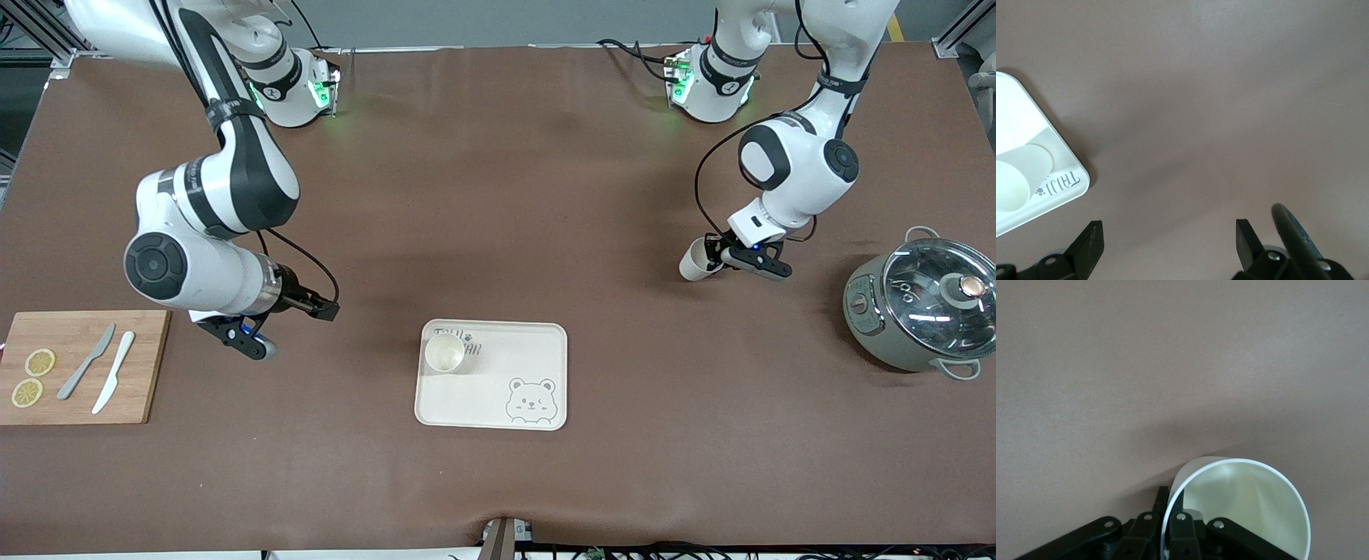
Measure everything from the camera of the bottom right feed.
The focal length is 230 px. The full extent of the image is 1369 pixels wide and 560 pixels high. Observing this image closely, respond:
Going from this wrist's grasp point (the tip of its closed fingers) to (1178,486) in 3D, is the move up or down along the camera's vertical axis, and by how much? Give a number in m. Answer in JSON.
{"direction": "up", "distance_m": 0.024}

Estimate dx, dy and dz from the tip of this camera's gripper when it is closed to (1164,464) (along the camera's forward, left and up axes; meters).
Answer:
(0.032, 0.007, 0.026)

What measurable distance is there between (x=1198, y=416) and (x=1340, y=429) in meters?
0.145

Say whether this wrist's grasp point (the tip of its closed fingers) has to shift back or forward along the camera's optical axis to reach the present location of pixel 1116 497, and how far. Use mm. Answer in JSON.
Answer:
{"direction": "forward", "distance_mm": 26}

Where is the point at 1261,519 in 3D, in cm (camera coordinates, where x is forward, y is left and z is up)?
(17.0, -5.8, -7.3)

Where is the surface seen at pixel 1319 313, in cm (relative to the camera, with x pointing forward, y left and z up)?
(22.3, -13.4, 10.9)

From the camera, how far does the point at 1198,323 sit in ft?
0.674

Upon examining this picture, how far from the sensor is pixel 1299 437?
0.706 ft

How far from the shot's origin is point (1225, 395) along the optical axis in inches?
8.13

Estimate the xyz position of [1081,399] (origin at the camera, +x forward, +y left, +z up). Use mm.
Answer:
(189, 86, 19)

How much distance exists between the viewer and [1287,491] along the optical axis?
0.475ft

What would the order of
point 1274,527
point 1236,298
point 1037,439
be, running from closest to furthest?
point 1274,527 < point 1037,439 < point 1236,298

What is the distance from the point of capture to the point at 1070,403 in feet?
0.615

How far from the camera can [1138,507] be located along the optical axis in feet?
0.631

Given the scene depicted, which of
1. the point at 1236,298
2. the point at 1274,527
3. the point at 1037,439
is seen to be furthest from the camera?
the point at 1236,298

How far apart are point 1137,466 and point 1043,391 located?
10.0 cm

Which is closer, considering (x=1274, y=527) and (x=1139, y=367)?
(x=1274, y=527)

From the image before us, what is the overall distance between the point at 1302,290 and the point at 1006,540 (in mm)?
344

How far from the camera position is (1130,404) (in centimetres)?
19.4

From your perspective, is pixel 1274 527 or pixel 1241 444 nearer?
pixel 1274 527

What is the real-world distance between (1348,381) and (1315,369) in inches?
1.51

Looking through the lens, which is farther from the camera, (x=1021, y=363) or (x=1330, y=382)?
(x=1330, y=382)

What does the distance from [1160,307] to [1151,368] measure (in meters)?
0.056

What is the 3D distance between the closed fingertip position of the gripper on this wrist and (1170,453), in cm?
4.8

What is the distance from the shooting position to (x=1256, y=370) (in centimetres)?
21.2

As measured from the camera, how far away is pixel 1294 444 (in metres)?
0.214

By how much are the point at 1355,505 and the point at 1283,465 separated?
3.37 inches
